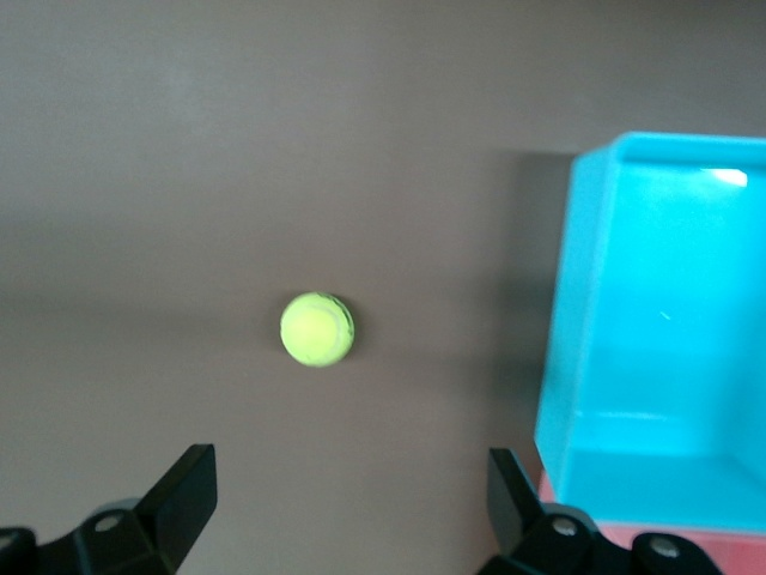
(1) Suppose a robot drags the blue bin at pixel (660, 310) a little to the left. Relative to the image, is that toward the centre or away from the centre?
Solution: toward the centre
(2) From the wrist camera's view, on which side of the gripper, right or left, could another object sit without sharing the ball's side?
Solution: right
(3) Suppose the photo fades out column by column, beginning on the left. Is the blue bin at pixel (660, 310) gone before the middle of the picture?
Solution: no
